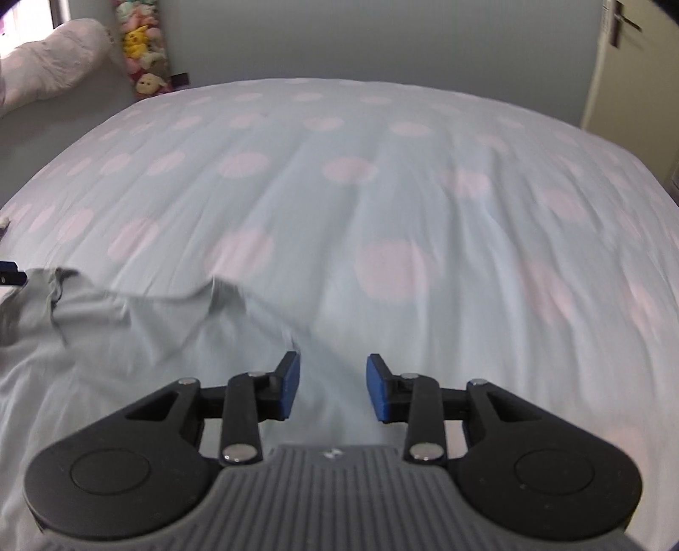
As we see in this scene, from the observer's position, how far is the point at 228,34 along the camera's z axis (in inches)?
48.54

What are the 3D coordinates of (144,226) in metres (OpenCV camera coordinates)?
(-0.225, -0.068, 0.319)

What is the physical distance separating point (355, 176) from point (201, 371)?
27.4 cm

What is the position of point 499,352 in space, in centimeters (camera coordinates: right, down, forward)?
(12.1, 5.0, 21.0)

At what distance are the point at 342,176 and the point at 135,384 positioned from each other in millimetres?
309

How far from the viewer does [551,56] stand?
0.880 metres

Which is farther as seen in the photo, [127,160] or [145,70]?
[145,70]

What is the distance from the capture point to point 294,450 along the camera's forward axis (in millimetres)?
56

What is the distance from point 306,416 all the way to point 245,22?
180.2 cm

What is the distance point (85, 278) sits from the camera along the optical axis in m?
0.269

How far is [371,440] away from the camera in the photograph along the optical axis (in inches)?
6.95

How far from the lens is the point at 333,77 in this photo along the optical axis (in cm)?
132.0

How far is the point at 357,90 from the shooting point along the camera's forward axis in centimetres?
62.2

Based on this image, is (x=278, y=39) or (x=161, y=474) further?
(x=278, y=39)

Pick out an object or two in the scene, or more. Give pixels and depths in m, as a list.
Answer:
- garment [106,339]: 0.224 m

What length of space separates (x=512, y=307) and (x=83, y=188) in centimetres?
64.5

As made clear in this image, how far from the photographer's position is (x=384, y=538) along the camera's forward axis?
36 mm
